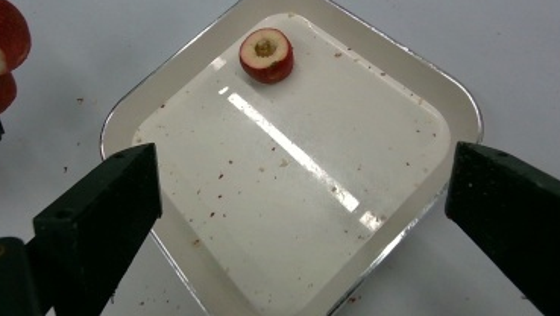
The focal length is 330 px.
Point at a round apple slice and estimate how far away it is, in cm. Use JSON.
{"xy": [264, 47], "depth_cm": 18.4}
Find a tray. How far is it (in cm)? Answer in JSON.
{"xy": [305, 160], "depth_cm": 16.7}
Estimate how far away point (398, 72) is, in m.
0.173
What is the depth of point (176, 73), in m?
0.196
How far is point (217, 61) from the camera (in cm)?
20.4
